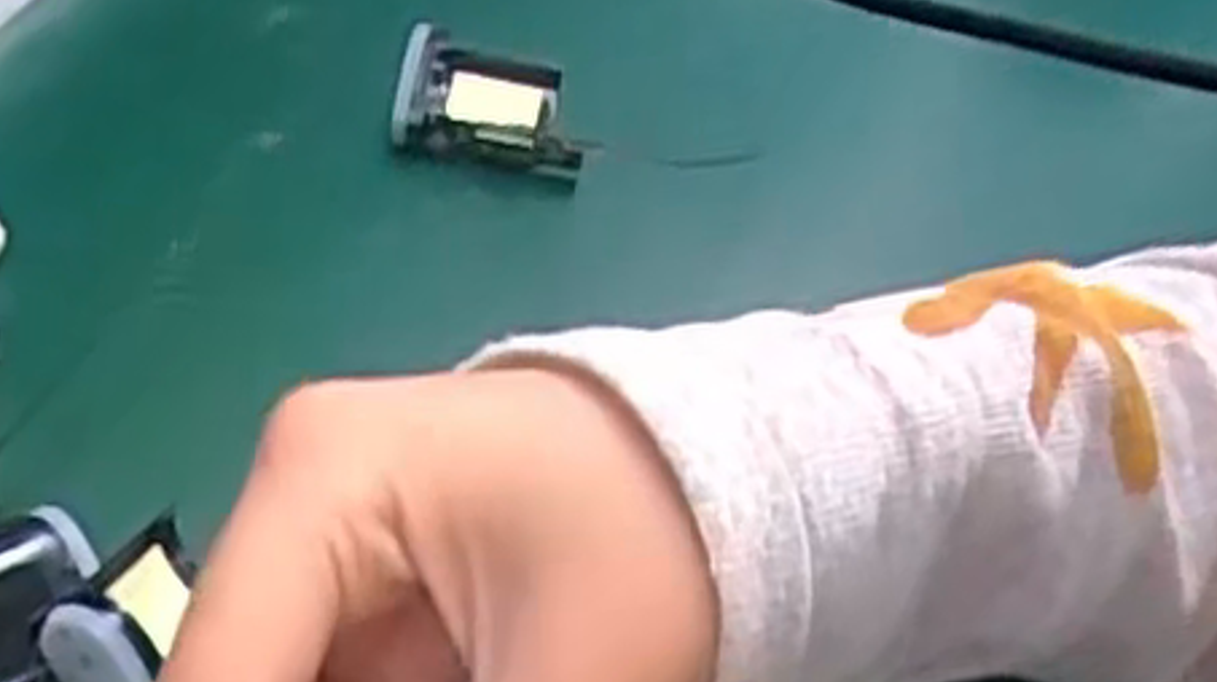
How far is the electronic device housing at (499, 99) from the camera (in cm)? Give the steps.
Edge pixels: (390, 120), (584, 150)
Real size: about 5.4 cm
Size in the image = sqrt((584 - 390)^2 + (150 - 120)^2) = 196 px
Focal length: about 1800 px
Depth = focal length * real size / size in the image = 1800 * 5.4 / 196 = 49.6 cm
